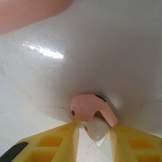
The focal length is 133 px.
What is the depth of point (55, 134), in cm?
7.1
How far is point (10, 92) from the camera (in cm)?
8.4
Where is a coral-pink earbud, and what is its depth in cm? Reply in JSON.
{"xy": [87, 108], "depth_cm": 7.1}
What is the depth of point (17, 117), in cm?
10.0
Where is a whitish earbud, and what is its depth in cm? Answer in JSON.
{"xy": [95, 129], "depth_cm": 8.1}
